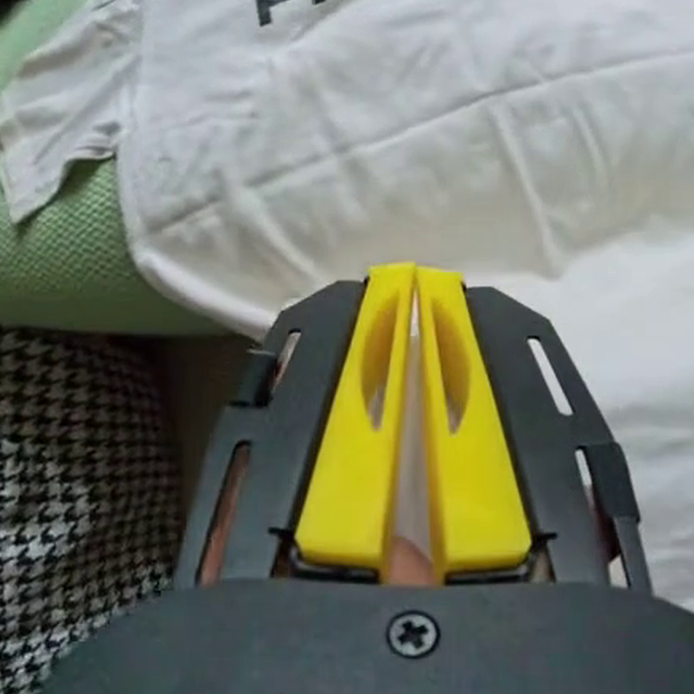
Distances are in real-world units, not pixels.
Prompt: Can you measure the spot at pixel x=424, y=113 to the spot at pixel x=300, y=101? Round it.
Response: Around 0.09 meters

Prompt: Is the spot at pixel x=142, y=70 nearer to the camera than the spot at pixel x=662, y=167, or the other way round?
Response: The spot at pixel x=662, y=167

Prompt: the depth at the spot at pixel x=300, y=101? Round it.
Response: Around 0.30 meters

Prompt: How far does the spot at pixel x=253, y=263 sit from the spot at pixel x=662, y=167? Round it.
Response: Around 0.29 meters

Prompt: What's the range from the camera to the spot at pixel x=424, y=113? Round it.
Response: Around 0.27 meters

